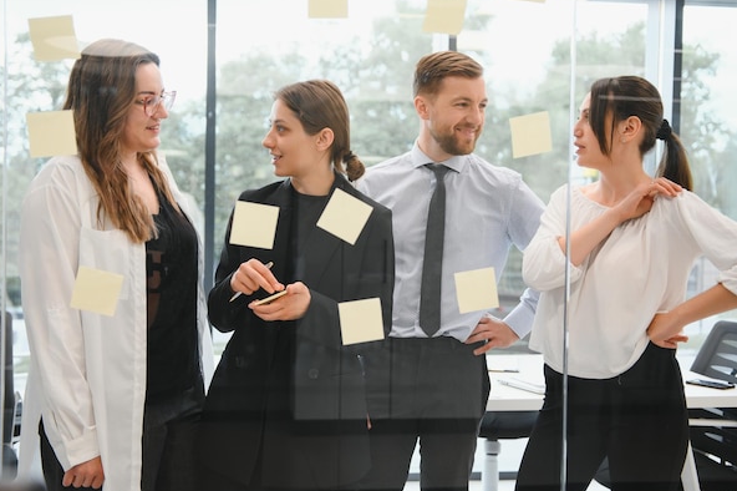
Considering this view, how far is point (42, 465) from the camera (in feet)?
6.24

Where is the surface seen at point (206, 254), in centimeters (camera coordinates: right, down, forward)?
(-43, 2, 204)

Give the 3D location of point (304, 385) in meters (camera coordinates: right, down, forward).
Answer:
(-0.18, 0.39, 2.13)

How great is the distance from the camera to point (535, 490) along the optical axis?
2247 mm

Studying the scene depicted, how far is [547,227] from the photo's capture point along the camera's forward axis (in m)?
2.20

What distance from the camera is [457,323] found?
2.18 metres

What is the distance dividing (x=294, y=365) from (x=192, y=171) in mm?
600

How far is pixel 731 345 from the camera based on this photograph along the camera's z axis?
7.73 feet

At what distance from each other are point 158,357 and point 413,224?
76 centimetres

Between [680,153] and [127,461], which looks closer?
[127,461]

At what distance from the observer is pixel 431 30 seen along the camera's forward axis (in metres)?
2.20

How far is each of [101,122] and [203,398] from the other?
75 centimetres

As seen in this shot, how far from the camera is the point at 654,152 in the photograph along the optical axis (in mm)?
2245

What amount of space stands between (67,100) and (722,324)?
6.46 ft

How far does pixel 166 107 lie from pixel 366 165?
551mm

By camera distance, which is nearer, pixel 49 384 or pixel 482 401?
pixel 49 384

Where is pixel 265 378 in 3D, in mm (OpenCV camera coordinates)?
(-278, 359, 2098)

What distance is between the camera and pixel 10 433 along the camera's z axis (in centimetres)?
209

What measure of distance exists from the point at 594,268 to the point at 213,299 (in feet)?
3.49

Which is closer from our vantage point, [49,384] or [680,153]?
[49,384]

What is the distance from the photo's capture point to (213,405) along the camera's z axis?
205 cm
